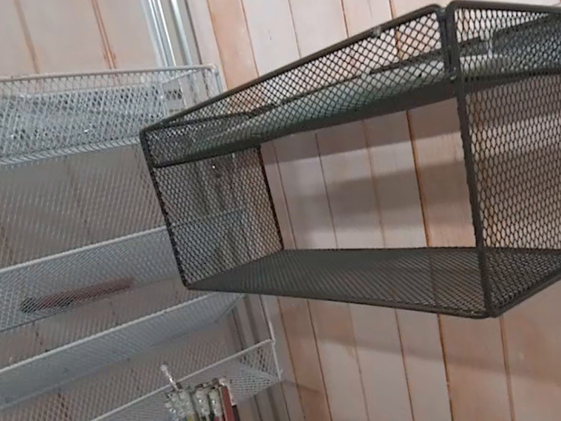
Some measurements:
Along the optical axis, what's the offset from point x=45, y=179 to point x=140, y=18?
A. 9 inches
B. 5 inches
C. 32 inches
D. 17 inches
B

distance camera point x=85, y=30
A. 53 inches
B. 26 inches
B

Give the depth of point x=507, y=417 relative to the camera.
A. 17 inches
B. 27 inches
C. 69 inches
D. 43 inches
A

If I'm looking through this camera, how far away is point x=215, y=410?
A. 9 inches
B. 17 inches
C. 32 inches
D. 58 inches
B

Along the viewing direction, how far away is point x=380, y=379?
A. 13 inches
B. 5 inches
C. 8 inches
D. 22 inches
D

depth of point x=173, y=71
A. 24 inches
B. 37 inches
A

